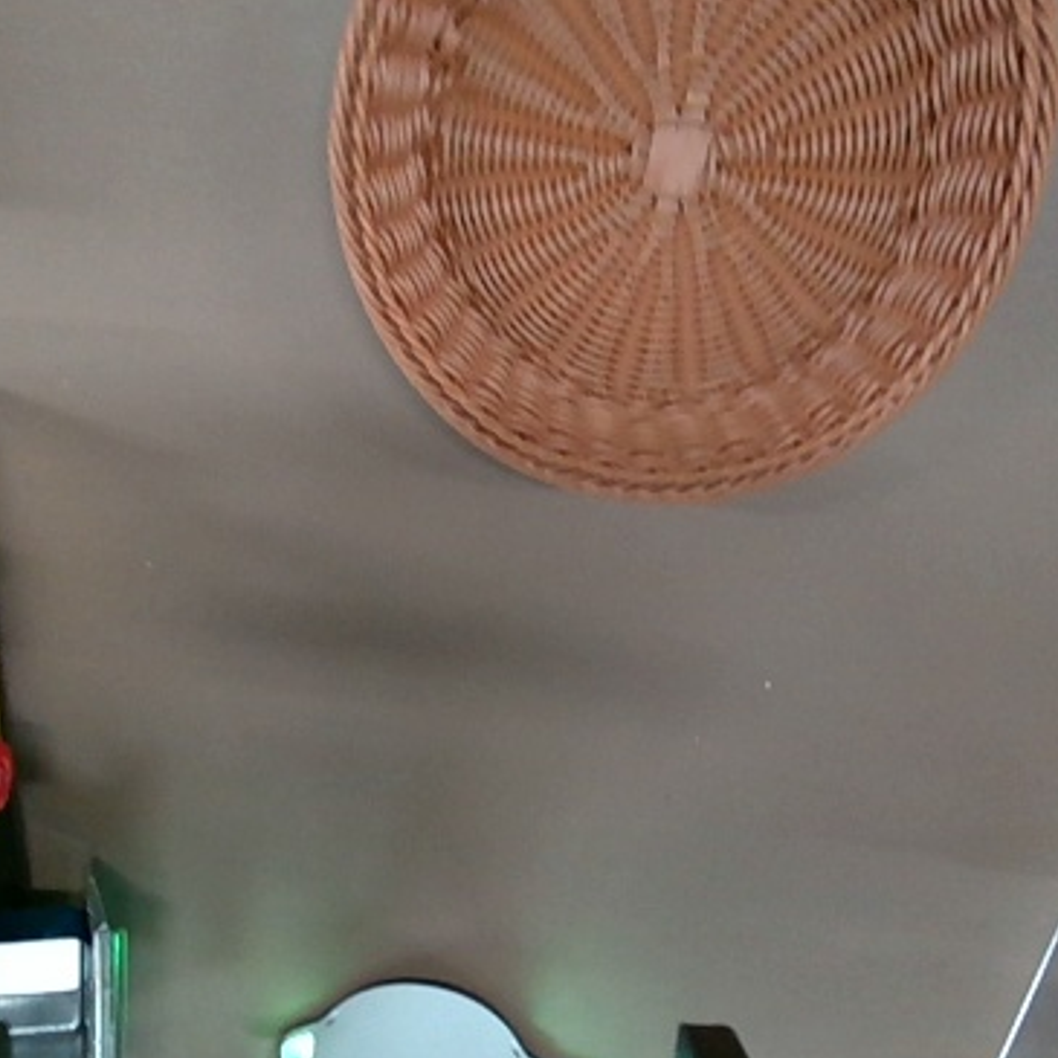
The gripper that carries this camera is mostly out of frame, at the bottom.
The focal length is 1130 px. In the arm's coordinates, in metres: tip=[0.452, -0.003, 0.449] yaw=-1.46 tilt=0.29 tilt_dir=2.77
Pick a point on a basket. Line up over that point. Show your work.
Basket: pixel (676, 224)
Going straight down, the gripper lands at: (520, 446)
Gap right in the image ≈ 0.066 m
Gap up in the image ≈ 0.093 m
Image right, in the arm's axes = (cos(yaw), sin(yaw)) = (cos(-1.46), sin(-1.46)) = (0.111, -0.994)
Image up, in the arm's axes = (-sin(yaw), cos(yaw)) = (0.994, 0.111)
Move = gap right * image right + gap up * image up = 0.066 * (0.111, -0.994) + 0.093 * (0.994, 0.111) = (0.100, -0.055) m
New position = tip + move = (0.452, -0.003) + (0.100, -0.055) = (0.552, -0.058) m
Length of the move = sqrt(0.100^2 + (-0.055)^2) = 0.114 m
Lined up before the move (within 0.02 m)? 0.114 >= 0.02, so no
